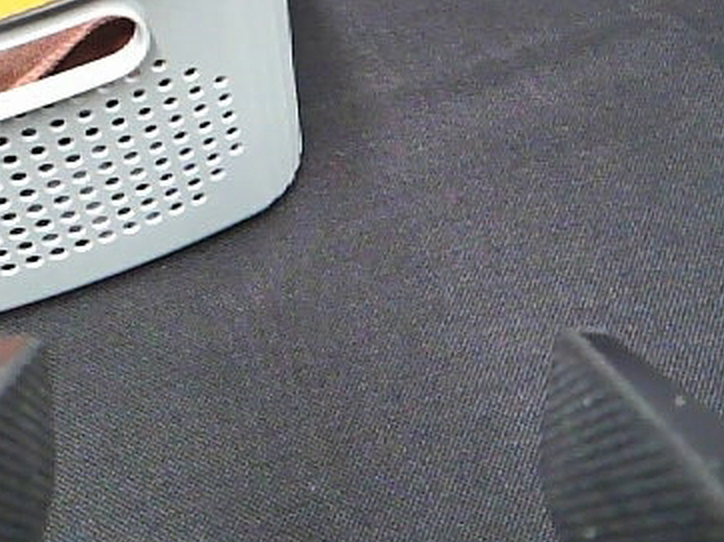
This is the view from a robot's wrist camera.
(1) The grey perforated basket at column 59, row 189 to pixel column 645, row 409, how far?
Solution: About 30.4 centimetres apart.
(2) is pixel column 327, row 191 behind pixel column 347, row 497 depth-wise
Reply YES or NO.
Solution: YES
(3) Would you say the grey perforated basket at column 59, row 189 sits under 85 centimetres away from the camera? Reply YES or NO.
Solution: YES
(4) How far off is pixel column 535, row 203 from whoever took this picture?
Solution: Roughly 44.6 centimetres from the viewpoint.
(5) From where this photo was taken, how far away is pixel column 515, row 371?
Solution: I'd estimate 40.1 centimetres.
